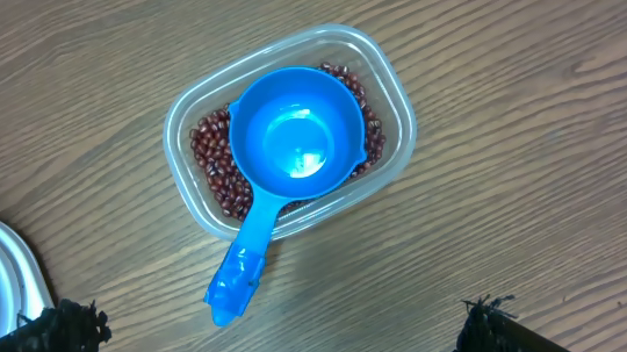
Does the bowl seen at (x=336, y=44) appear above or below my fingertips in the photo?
above
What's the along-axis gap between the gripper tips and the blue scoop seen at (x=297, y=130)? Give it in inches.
7.5 inches
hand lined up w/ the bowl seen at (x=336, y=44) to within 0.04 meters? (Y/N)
N
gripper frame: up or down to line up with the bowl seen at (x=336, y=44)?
up
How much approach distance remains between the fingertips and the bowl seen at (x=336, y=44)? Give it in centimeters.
20.4 centimeters
